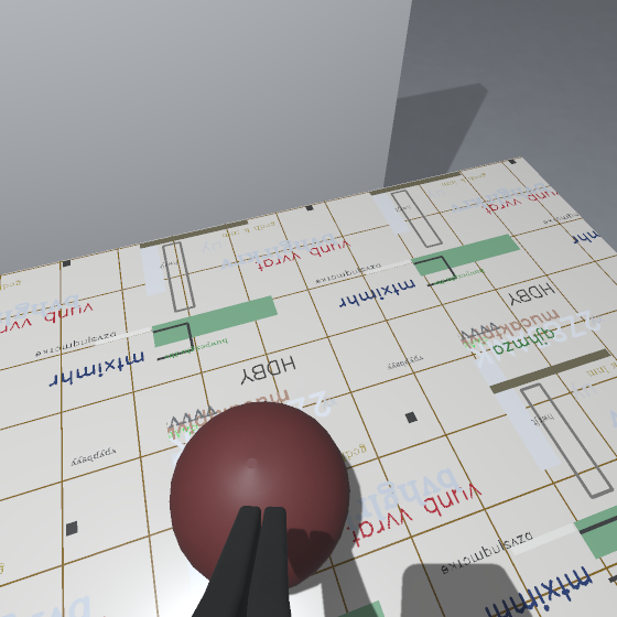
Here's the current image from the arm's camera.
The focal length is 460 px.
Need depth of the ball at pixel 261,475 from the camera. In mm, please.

144 mm, roughly.

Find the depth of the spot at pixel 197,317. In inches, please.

The camera is 10.3 in from the spot at pixel 197,317.

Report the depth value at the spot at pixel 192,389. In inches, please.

It's about 9.2 in away.

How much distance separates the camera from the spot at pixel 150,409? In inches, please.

Its depth is about 9.0 in.

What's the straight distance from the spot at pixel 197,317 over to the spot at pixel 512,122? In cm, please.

roughly 156.9 cm

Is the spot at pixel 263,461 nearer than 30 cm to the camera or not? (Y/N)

Y

